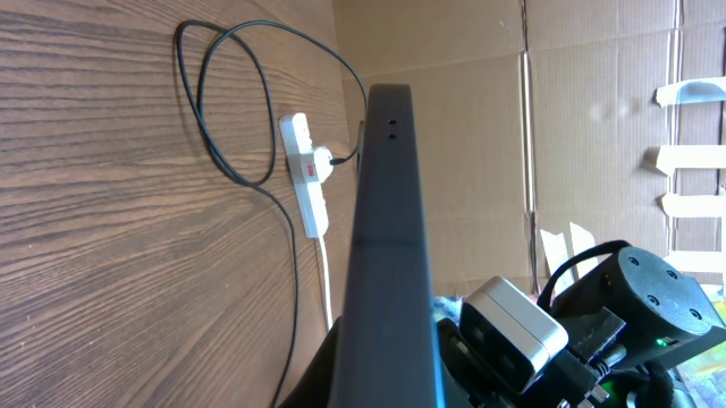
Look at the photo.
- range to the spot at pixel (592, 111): 83 cm
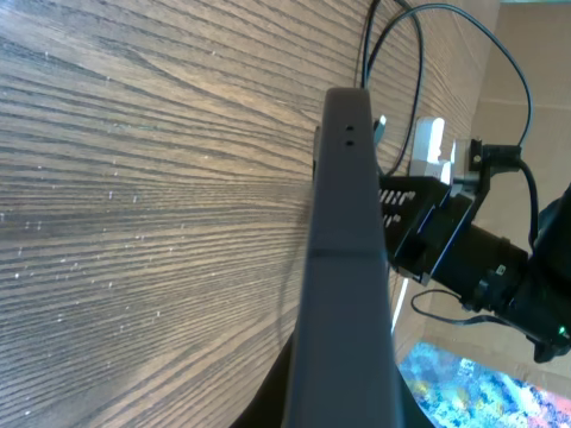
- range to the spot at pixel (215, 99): 22 cm
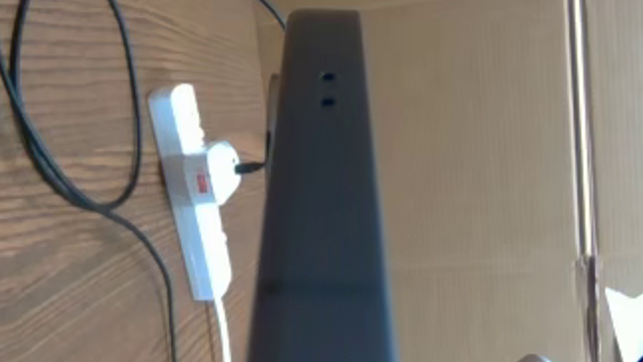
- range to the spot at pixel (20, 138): 38 cm
